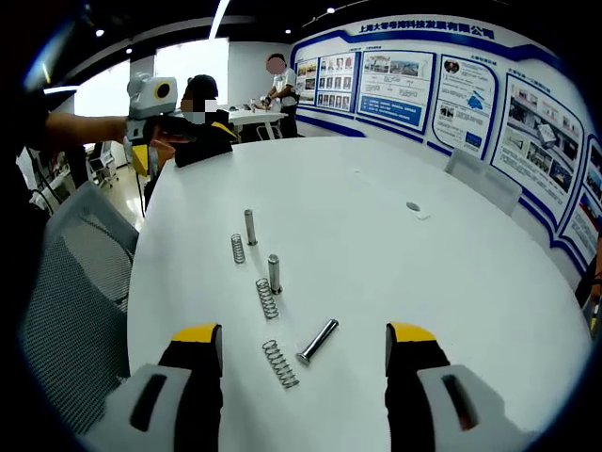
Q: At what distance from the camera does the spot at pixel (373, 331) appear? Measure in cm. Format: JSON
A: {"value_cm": 19.7}
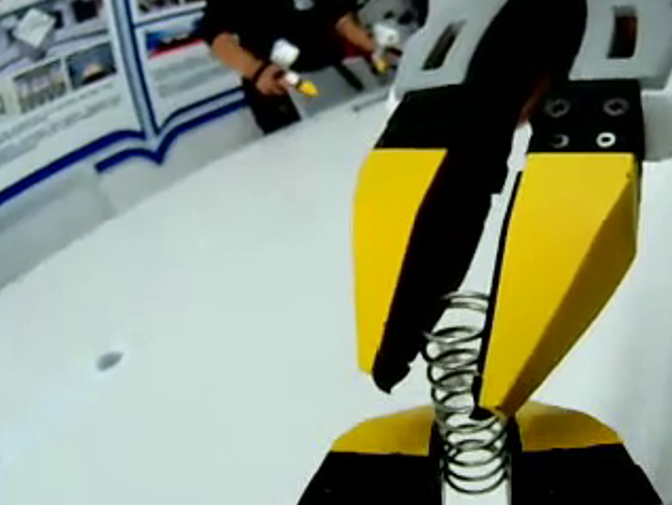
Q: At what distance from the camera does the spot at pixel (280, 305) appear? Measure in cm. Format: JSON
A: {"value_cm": 51.3}
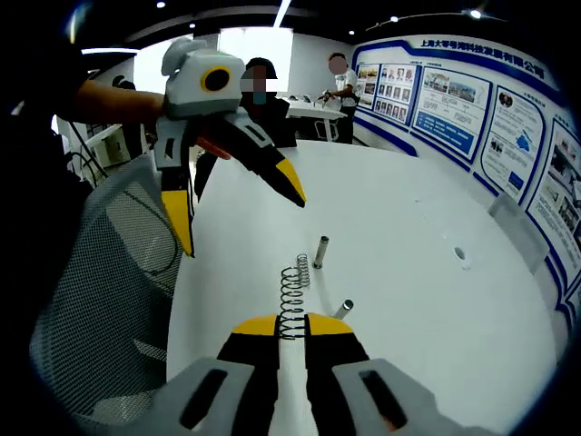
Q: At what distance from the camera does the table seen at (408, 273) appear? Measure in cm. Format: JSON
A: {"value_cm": 29.2}
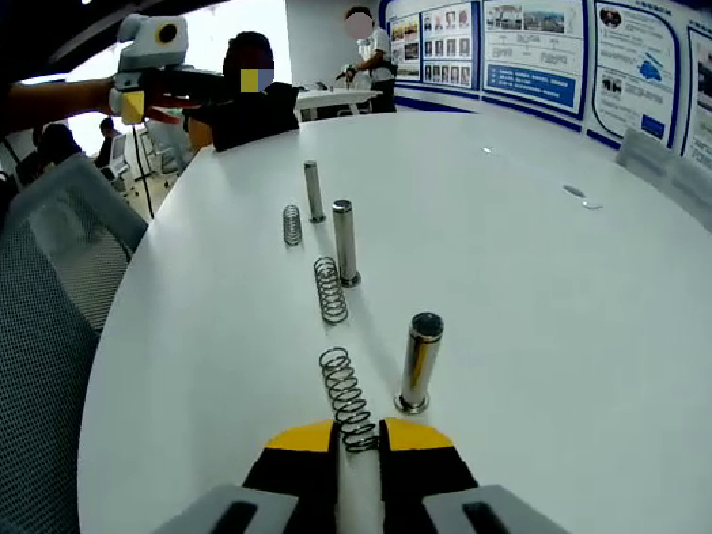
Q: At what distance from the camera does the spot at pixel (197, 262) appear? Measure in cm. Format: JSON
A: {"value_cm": 23.2}
